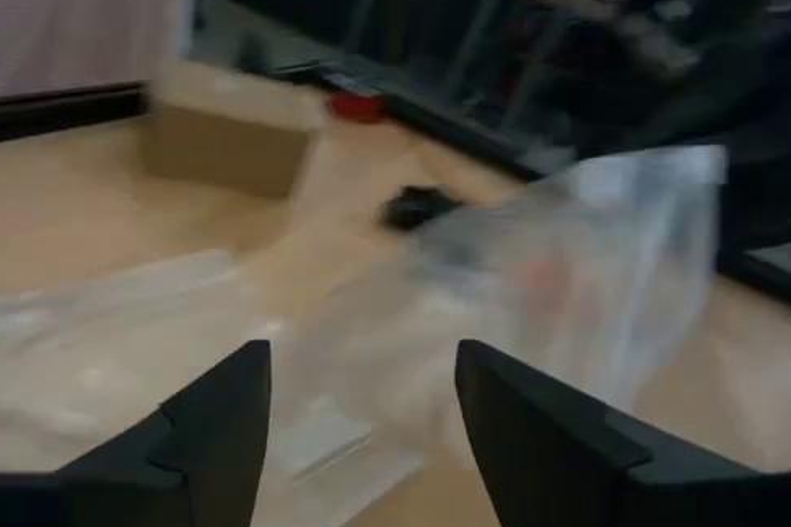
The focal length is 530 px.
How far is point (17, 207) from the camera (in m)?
0.27
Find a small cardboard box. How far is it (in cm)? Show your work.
Position in the image: (233, 121)
Edge pixels: (154, 114), (310, 149)
Size in pixels = √((310 - 154)² + (149 - 114)²) = 160 px
True size ≈ 10.2 cm
Distance = focal length × true size / size in pixels = 530 × 10.2 / 160 = 33.8 cm
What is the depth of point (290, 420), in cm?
21.1
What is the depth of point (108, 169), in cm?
33.0
